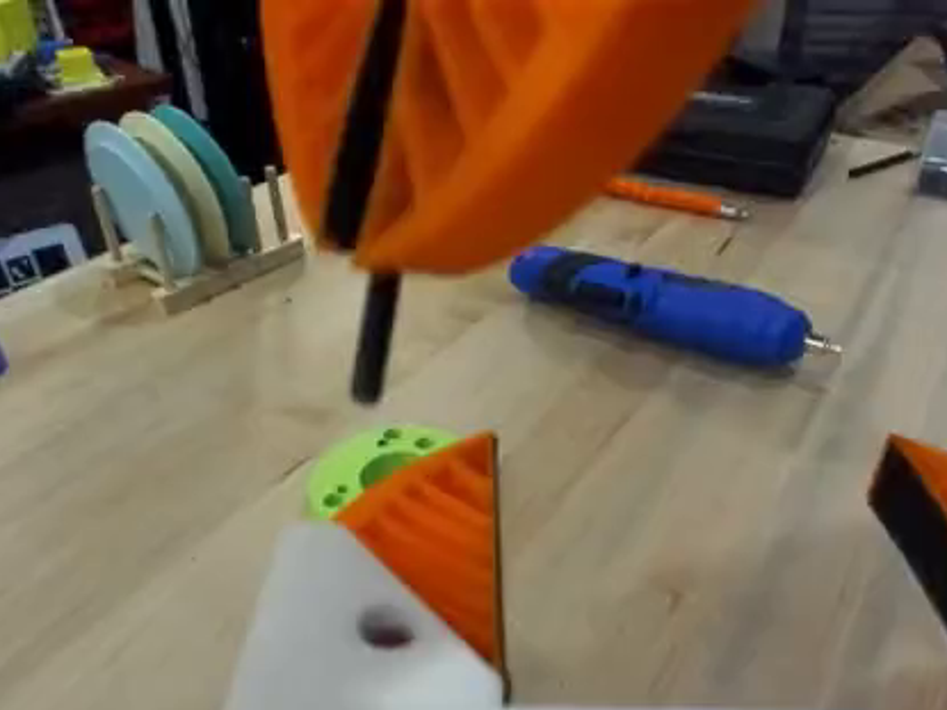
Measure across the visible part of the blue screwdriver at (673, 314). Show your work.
Actual span ≈ 4.4 cm
Opposite edges: (667, 340), (684, 274)
Span in the image = √((684 − 667)² + (340 − 274)²) = 68 px
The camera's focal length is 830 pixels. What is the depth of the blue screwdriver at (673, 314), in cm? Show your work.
Depth = focal length × actual span / span in the image = 830 × 4.4 / 68 = 53.7 cm
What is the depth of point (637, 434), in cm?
47.6
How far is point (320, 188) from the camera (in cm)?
10.9
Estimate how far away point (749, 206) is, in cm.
74.2
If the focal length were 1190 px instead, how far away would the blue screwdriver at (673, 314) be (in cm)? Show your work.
Depth = focal length × actual span / span in the image = 1190 × 4.4 / 68 = 77.0 cm
